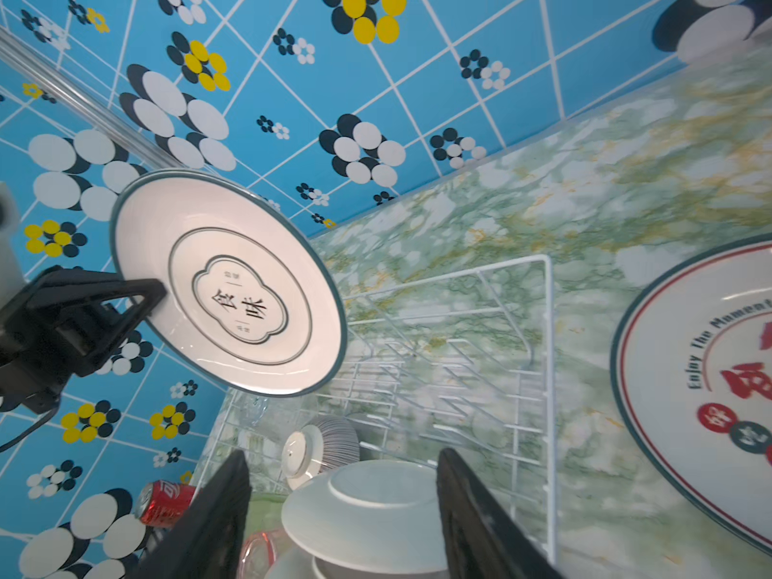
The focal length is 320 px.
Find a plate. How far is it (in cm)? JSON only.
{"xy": [249, 316], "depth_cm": 24.0}
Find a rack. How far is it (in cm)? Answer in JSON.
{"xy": [445, 375], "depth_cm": 39.4}
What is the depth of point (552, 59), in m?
0.421
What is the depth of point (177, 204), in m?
0.203
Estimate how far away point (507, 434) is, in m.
0.314
